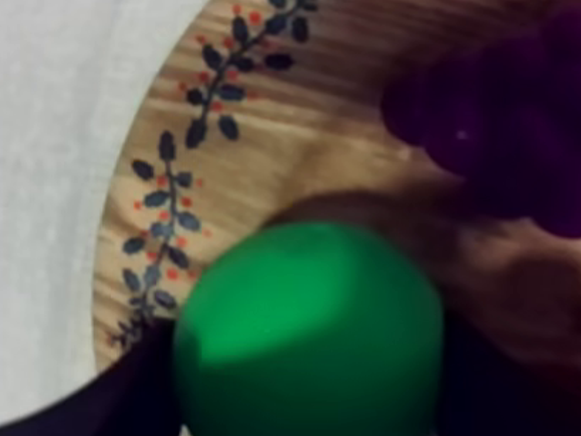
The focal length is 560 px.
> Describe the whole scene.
A smooth, rounded green object fills the lower middle of the view, with a bumpy purple object resembling grapes at the upper right. Beneath them is a round wooden board decorated with dark leaves and red dots. A pale cloth-like surface lies to the left, and dark shapes sit at the bottom edge.
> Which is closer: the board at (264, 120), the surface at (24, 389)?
the board at (264, 120)
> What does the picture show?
A rounded green object and a bumpy purple object that looks like a bunch of grapes are seen close up over a round wooden board with a leafy border.
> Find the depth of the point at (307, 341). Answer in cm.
10.3 cm
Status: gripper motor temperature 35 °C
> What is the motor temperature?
The gripper motor temperature is 35 °C.
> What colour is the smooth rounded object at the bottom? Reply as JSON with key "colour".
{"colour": "green"}
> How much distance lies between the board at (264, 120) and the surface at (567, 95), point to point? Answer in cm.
7.9 cm
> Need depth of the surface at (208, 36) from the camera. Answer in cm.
14.7 cm
